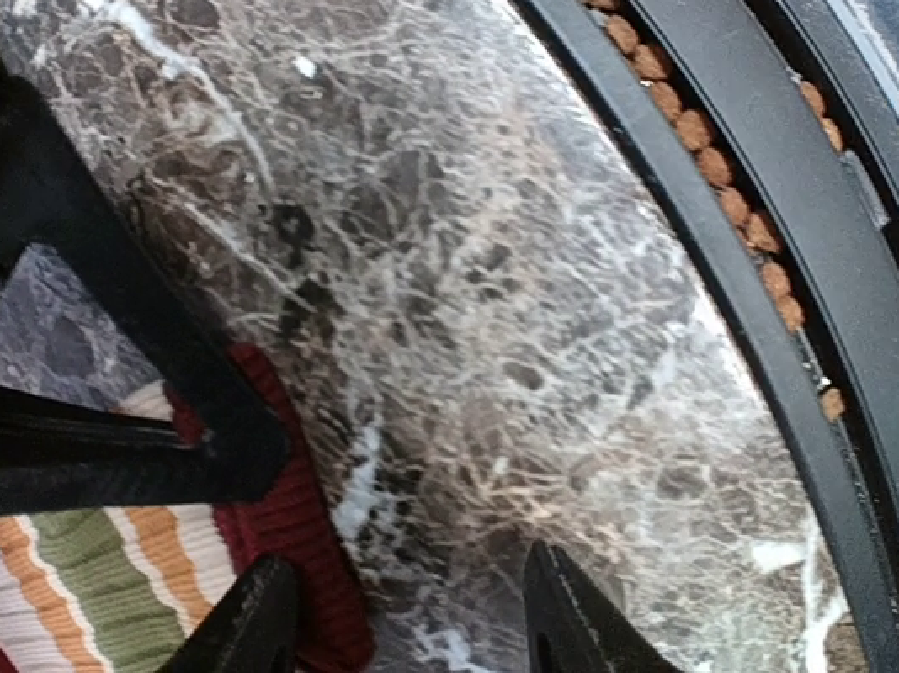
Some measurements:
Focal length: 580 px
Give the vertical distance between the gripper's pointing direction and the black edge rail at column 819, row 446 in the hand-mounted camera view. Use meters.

up: 0.015

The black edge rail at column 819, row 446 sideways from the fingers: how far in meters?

right: 0.085

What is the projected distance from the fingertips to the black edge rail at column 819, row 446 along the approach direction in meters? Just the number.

0.009

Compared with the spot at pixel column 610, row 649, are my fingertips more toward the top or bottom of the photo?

top

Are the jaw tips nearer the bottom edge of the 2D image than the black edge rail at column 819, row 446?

yes

